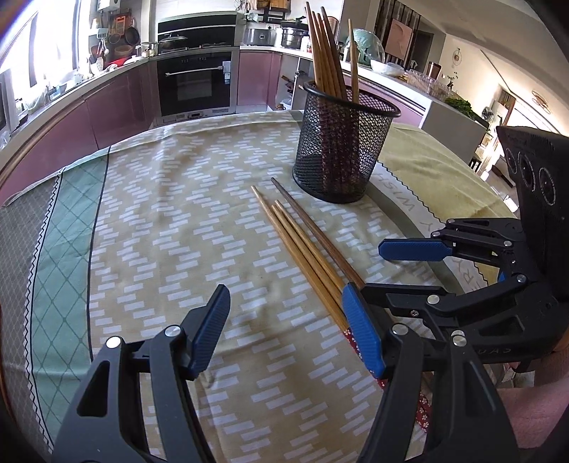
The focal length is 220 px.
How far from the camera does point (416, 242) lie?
144 mm

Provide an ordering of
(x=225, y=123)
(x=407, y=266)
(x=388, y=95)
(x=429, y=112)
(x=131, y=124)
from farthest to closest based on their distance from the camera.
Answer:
(x=131, y=124) > (x=388, y=95) > (x=429, y=112) > (x=225, y=123) > (x=407, y=266)

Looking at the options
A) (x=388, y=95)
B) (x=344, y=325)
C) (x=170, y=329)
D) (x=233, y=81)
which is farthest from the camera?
(x=233, y=81)

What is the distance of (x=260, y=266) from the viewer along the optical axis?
148 mm

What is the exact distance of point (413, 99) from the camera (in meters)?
0.568

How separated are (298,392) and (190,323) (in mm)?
70

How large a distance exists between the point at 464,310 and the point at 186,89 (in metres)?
2.402

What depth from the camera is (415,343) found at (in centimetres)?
6.3

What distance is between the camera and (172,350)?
0.204ft

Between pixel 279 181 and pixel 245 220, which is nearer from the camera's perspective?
pixel 245 220

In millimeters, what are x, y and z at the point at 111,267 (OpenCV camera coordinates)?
(-132, 28, 125)

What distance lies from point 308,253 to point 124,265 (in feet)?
0.457

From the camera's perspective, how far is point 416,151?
0.328 metres

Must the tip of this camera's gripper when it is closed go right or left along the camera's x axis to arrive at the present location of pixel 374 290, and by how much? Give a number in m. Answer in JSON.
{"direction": "right", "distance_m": 0.054}

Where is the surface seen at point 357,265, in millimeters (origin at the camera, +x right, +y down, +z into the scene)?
(54, 26, 158)

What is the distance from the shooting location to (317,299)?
5.38 inches

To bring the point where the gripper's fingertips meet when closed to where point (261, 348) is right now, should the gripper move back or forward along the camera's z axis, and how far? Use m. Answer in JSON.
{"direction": "back", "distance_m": 0.019}

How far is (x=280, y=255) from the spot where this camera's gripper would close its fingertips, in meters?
0.031

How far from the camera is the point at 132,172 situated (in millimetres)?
192

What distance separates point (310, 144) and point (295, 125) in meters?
0.139

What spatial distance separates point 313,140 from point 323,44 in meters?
0.111

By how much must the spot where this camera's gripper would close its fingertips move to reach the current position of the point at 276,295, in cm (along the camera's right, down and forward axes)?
(-0.5, 0.6, 0.5)

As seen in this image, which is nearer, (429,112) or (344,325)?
(344,325)

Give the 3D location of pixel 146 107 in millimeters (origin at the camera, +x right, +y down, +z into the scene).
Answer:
(-1310, -1156, 1512)

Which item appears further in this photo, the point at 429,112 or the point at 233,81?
the point at 233,81

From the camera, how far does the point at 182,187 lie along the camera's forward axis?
0.191m

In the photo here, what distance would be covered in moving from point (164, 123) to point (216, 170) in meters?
2.283
